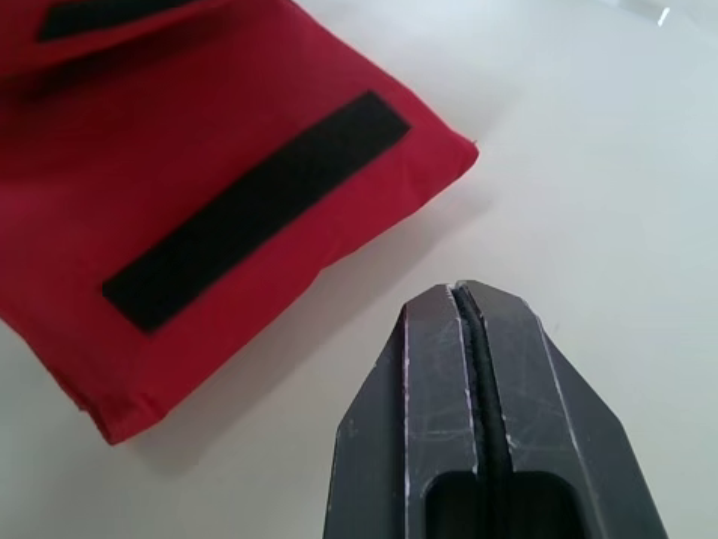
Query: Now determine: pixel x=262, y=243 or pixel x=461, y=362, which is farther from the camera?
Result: Pixel x=262, y=243 is further.
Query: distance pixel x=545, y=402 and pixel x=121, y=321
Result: Just about 14.7 centimetres.
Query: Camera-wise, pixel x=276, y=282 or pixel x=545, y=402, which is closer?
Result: pixel x=545, y=402
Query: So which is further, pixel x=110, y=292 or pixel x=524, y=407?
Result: Pixel x=110, y=292.
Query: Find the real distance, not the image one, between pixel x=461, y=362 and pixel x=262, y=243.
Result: The distance is about 13.8 centimetres.
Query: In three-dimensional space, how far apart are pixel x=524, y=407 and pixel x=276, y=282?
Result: ~14.4 centimetres
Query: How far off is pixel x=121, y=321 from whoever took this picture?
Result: Somewhere near 17.9 centimetres.
